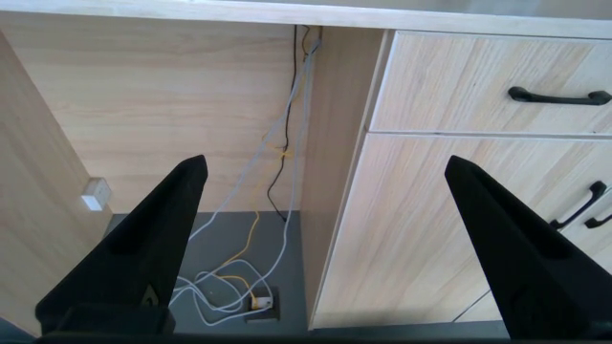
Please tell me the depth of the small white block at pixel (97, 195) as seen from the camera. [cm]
As far as I can tell, the small white block at pixel (97, 195) is 109.4cm from the camera.
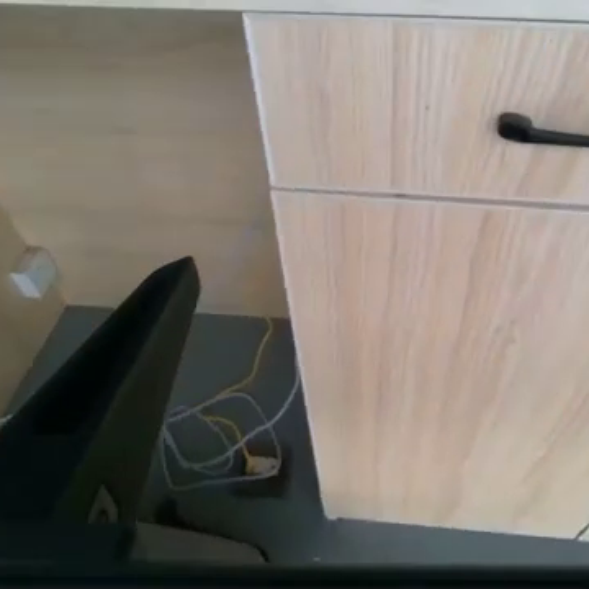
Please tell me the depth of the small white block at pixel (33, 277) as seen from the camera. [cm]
As far as I can tell, the small white block at pixel (33, 277) is 127.0cm from the camera.
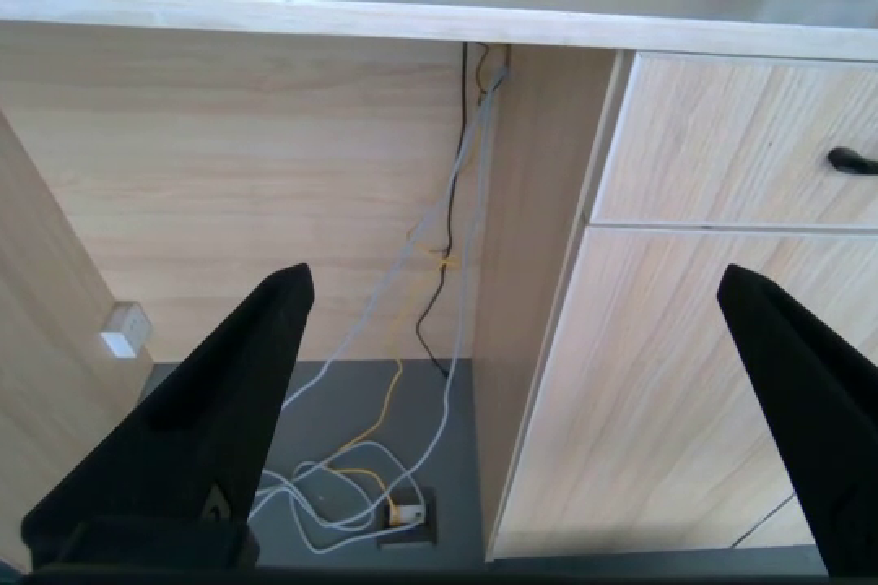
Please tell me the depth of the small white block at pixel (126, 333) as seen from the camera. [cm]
As far as I can tell, the small white block at pixel (126, 333) is 109.1cm from the camera.
